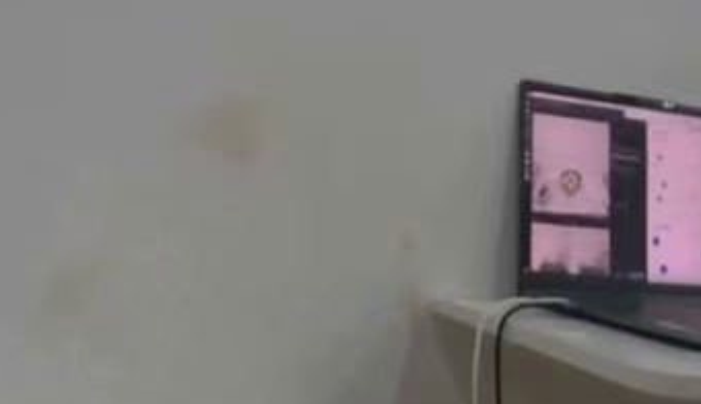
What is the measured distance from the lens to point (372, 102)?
0.773 m

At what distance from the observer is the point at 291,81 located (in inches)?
29.12

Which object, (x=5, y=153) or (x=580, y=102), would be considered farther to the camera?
(x=580, y=102)

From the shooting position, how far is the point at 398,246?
78.1cm

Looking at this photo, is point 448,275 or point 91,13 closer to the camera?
point 91,13

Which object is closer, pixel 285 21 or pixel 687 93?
pixel 285 21

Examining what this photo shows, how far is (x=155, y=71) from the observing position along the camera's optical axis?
0.687 m

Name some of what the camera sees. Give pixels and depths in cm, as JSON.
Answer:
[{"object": "laptop", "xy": [638, 196], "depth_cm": 86.7}]

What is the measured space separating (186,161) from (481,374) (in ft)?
1.199

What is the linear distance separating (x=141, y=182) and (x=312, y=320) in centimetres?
23.5

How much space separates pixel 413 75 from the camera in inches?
31.23

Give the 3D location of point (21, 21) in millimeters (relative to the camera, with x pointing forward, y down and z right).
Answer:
(643, -171, -314)

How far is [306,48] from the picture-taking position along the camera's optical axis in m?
0.747

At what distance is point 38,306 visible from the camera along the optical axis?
2.093ft

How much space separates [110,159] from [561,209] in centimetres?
51.3

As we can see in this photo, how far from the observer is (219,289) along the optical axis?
0.704 metres

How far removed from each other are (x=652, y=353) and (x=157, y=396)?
0.464 metres

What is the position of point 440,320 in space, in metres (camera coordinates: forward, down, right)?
(0.799, 0.140, 0.104)
